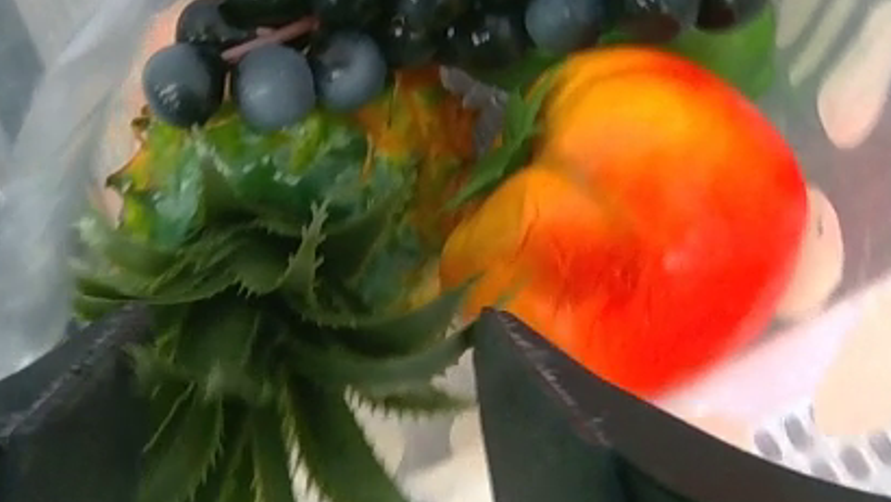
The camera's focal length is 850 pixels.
If you reflected this image in a mirror held along its side edge, would the reflection show the pineapple located at <277, 248> to the left or right of the orange-red tomato located at <644, 237>?
1. right 2. left
1. right
In a per-half count of items, which half's total, right or left, does the orange-red tomato located at <644, 237> not add to?
1. right 2. left
2. left
Were the pineapple located at <277, 248> exchanged with an item placed at the very middle of the picture, in which direction, right or left, would the item be carried?
1. right 2. left
2. left
